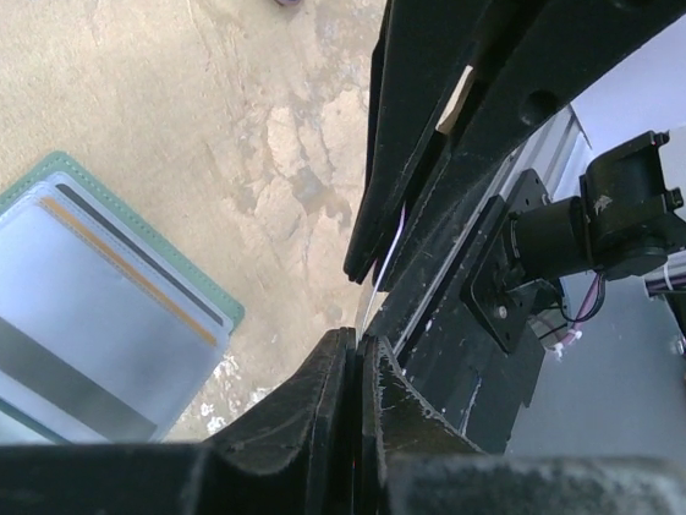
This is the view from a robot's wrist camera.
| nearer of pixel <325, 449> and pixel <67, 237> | pixel <325, 449> |
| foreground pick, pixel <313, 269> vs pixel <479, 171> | pixel <479, 171> |
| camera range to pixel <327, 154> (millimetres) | 332 |
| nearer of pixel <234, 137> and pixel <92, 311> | pixel <92, 311> |
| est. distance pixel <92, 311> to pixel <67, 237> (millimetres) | 28 |
